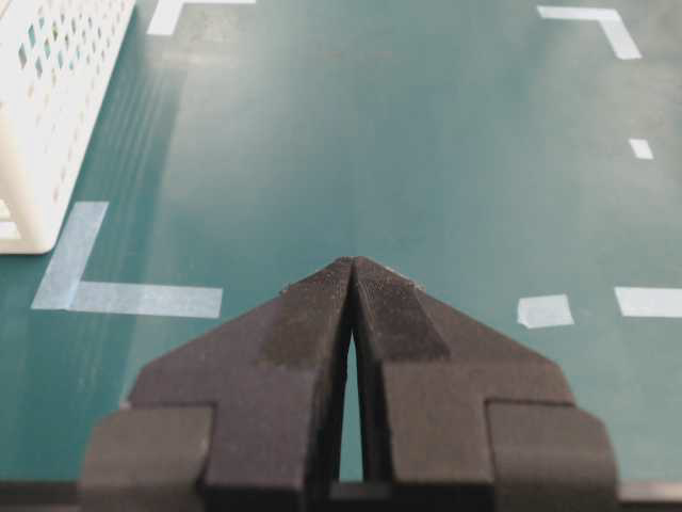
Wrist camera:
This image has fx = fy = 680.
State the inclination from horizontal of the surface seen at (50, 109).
88 degrees
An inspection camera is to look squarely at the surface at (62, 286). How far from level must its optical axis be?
89 degrees
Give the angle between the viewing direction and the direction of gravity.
42 degrees
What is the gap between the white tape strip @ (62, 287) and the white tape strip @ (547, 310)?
14 cm
